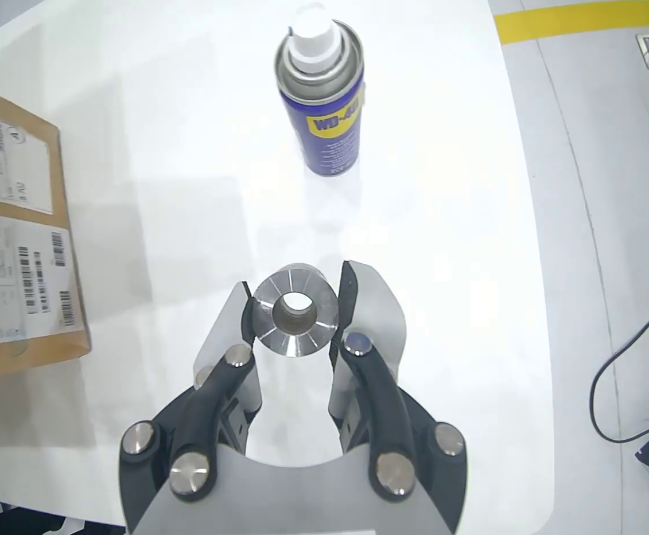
the short metal tube located at [294, 343] range from camera (centimetres) = 10.6
the point at [312, 450] distance from lens (centimetres) = 22.2
depth margin the point at [508, 163] over the point at [228, 329] (centimetres) = 11.1
the spray can located at [323, 95] observed depth (centimetres) = 12.9
dist the point at [312, 450] to the short metal tube located at [294, 343] (centimetres) = 16.5
